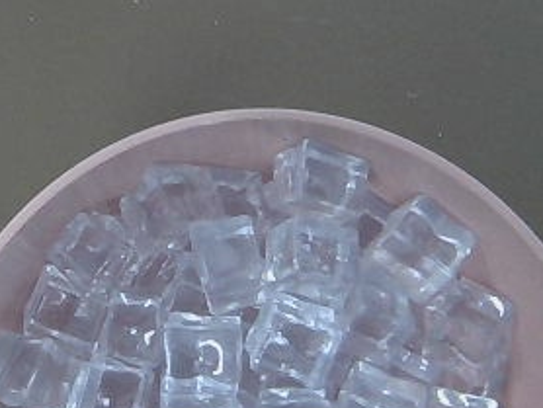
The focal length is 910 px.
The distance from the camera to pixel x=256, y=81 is 36.7 cm.
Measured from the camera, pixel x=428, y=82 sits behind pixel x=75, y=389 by 9.0 cm.
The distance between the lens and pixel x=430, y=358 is 30.3 cm.
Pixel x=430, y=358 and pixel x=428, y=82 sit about 12.4 cm from each other.
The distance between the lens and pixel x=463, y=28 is 38.1 cm.
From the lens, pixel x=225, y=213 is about 29.2 cm away.
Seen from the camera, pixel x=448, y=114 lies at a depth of 37.8 cm.
